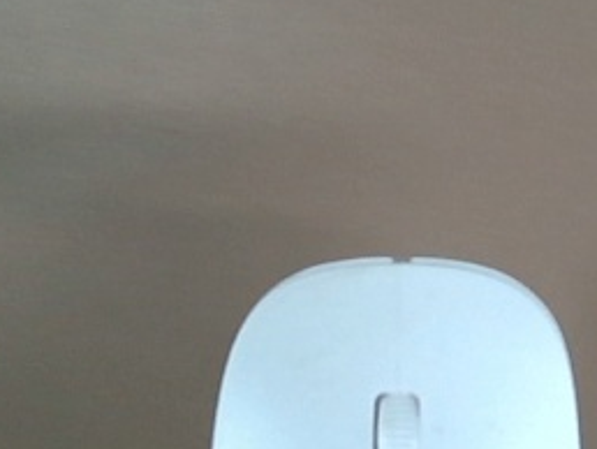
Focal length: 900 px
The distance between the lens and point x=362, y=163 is 284 mm.
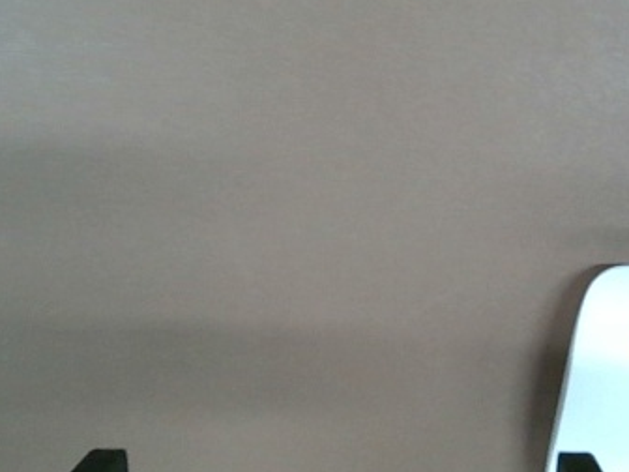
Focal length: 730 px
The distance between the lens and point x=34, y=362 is 309 mm.
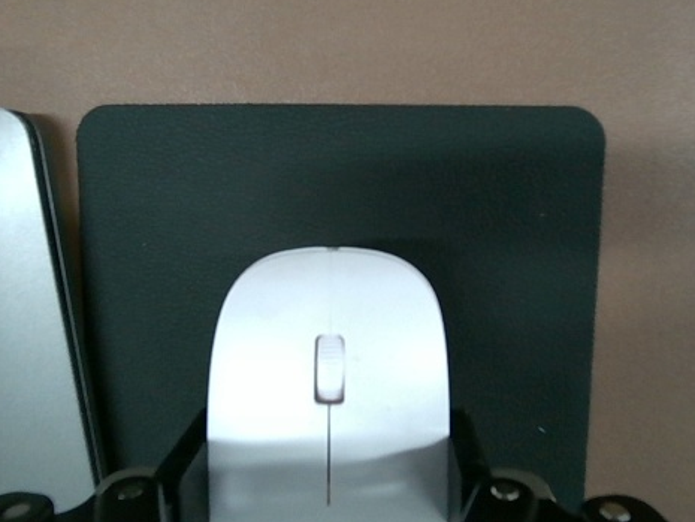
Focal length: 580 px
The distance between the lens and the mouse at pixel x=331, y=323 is 137 mm.
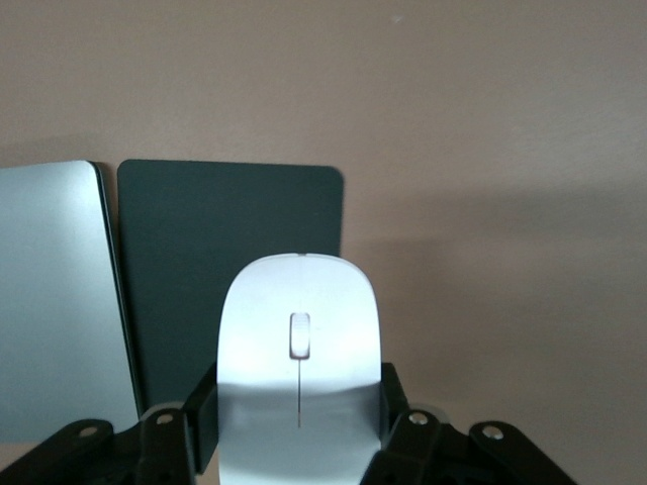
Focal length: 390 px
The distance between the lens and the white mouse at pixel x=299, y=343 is 135 mm.
